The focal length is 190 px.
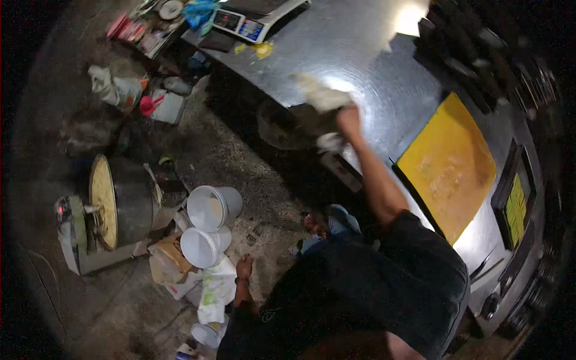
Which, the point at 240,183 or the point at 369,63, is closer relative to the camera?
the point at 369,63

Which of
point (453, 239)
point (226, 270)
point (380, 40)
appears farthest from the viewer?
point (226, 270)

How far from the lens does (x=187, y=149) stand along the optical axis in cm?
142.4

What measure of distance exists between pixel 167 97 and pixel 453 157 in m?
1.826

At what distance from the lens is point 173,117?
51.41 inches

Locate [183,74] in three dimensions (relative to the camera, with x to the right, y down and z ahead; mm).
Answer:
(-940, -906, 1201)

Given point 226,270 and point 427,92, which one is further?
point 226,270

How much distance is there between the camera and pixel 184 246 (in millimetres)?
1077

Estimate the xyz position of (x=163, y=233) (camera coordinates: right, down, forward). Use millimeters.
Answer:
(-1181, 498, 1348)

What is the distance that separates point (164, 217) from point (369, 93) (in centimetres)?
154.7

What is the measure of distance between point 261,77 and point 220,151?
3.144 feet

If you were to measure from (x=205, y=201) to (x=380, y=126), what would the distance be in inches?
44.16

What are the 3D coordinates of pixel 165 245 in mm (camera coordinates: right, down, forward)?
(-891, 466, 1012)

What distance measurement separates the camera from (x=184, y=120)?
1399mm

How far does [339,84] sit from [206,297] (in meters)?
1.388

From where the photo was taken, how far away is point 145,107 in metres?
1.097

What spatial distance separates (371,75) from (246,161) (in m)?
1.081

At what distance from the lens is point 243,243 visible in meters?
1.367

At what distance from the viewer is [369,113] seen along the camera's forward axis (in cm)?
53.1

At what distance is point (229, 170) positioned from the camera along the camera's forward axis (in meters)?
1.387

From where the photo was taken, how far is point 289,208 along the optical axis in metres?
1.328

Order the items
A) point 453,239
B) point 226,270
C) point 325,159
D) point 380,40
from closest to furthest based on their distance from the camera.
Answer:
1. point 453,239
2. point 380,40
3. point 325,159
4. point 226,270
